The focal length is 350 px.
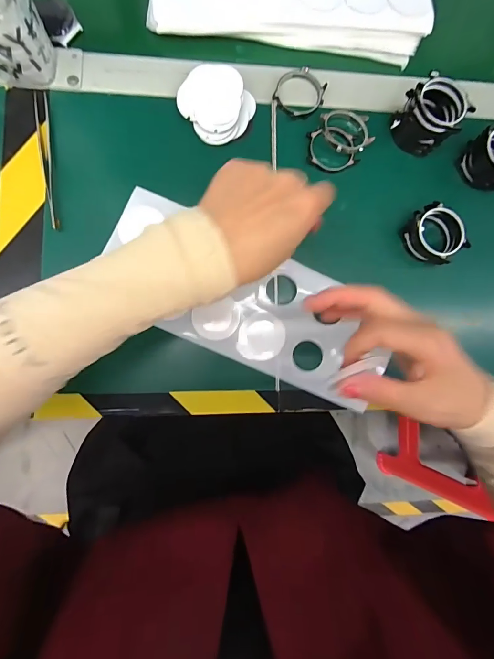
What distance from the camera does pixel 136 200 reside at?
0.318 metres

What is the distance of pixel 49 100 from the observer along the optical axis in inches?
12.18

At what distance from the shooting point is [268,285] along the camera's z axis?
32.5cm

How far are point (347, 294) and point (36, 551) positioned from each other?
0.249 meters

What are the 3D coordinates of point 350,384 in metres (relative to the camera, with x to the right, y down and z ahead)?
(0.064, 0.032, 0.221)

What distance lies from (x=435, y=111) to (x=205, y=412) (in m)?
0.365

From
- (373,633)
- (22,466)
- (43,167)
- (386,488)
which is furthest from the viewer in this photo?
(386,488)

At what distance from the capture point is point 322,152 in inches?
13.33

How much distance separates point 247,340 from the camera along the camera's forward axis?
321 mm

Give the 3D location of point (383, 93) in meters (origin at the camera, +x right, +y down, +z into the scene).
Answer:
(0.142, -0.245, 0.339)

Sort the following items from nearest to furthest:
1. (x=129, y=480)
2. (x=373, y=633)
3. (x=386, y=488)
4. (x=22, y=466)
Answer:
(x=373, y=633)
(x=129, y=480)
(x=22, y=466)
(x=386, y=488)

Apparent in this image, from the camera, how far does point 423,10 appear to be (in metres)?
0.324

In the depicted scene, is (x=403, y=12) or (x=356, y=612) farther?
(x=403, y=12)

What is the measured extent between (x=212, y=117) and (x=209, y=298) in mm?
220

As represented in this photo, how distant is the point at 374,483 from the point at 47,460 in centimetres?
96.9

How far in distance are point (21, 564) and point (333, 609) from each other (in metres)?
0.176

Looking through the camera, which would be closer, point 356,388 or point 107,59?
point 356,388

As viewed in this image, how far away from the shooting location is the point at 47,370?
19.1cm

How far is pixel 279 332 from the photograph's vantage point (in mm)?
323

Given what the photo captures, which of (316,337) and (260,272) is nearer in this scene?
(260,272)

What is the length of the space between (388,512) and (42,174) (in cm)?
122.0

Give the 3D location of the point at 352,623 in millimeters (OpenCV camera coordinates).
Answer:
(58, 160, 209)

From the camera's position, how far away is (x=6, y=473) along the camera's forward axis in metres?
0.978
